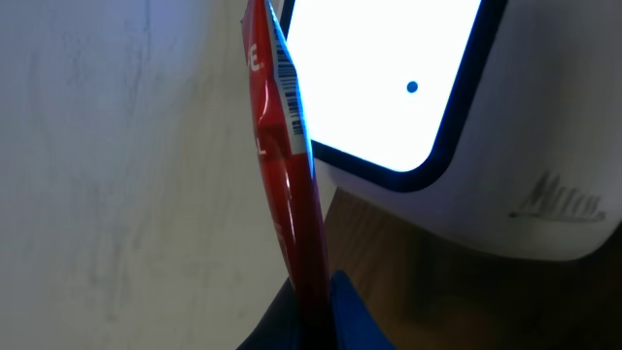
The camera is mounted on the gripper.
quick q: pixel <263, 17> under 4.1 cm from the cam?
no
Estimate the camera's range to pixel <403, 237>. Use cm.
approx. 18.6 cm
How far into the scene is pixel <101, 287>, counting from the camera? Use cm.
approx. 22.4 cm
Pixel <291, 27> and pixel <600, 163>: which one is nearer to the camera?
pixel <600, 163>
Which is nearer to us in this shot, pixel <172, 115> or pixel <503, 48>?
pixel <503, 48>
